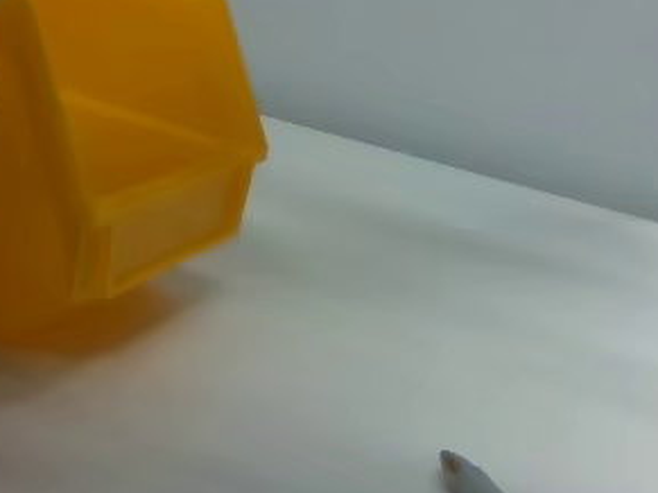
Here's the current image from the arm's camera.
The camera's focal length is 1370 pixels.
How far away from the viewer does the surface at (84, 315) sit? 0.503 m
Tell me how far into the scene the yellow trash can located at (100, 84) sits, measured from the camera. 0.550 m
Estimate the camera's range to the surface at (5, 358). 0.454 m
